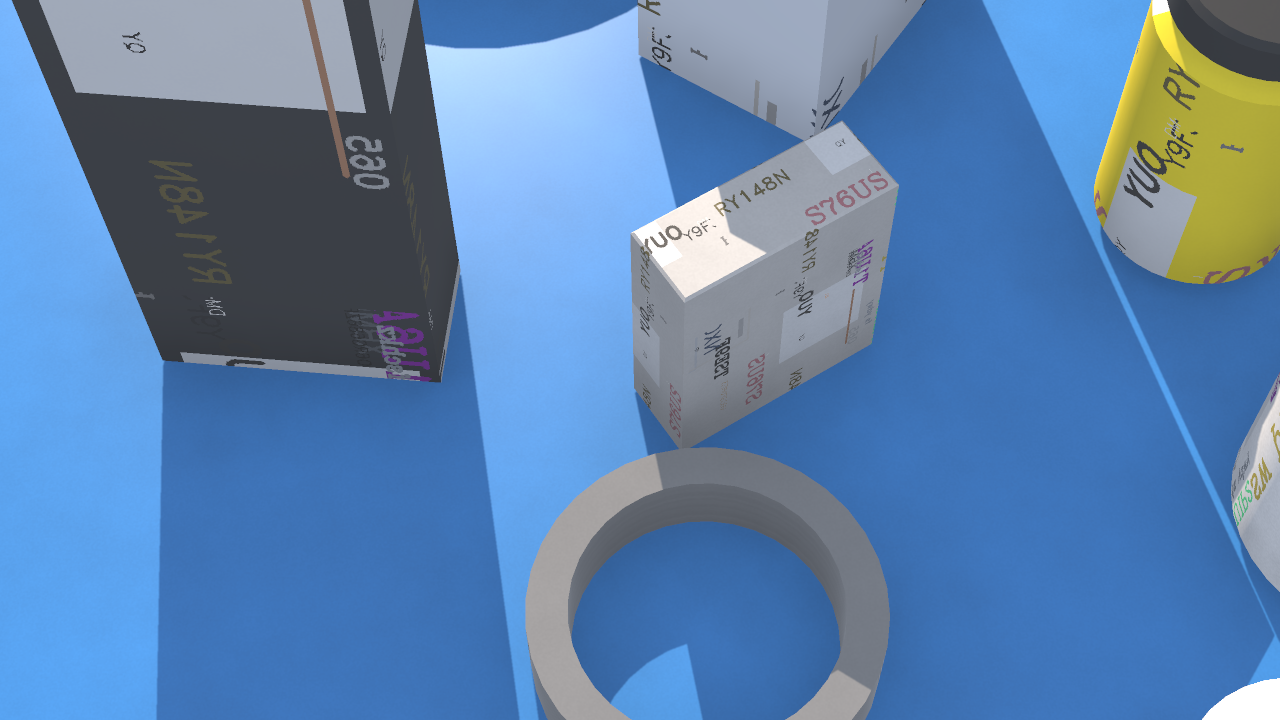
What is the distance between the spot at <719, 330> and the box at <759, 283>, measured point to point? Use a full sentence.
distance from the spot at <719, 330> to the box at <759, 283> is roughly 1.8 cm

Give me the depth of the spot at <964, 675>. Use a full sentence.
Along the camera's viewing axis, the spot at <964, 675> is 55.5 cm out.

Depth of the spot at <708, 529> from the viewer? Use a full sentence.
The spot at <708, 529> lies at roughly 57.9 cm from the camera.

If I drew a straight line from the spot at <964, 675> to the spot at <672, 165>, how long would it be? Use a full sentence.
The actual distance between the spot at <964, 675> and the spot at <672, 165> is close to 19.4 cm.

Relative to the camera, is the spot at <672, 165> farther off than the box at <759, 283>? Answer yes or no.
Yes.

